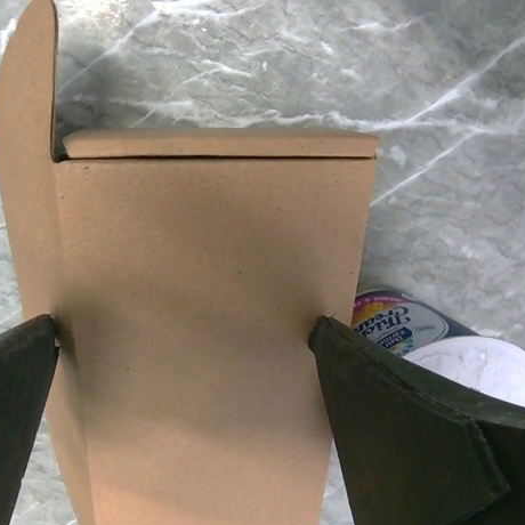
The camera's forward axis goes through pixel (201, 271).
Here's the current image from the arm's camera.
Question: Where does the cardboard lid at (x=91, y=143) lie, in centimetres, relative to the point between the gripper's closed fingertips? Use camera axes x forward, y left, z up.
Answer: (-3.0, 2.3, 5.2)

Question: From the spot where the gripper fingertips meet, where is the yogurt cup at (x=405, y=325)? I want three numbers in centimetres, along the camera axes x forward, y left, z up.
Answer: (1.0, -7.8, -0.1)

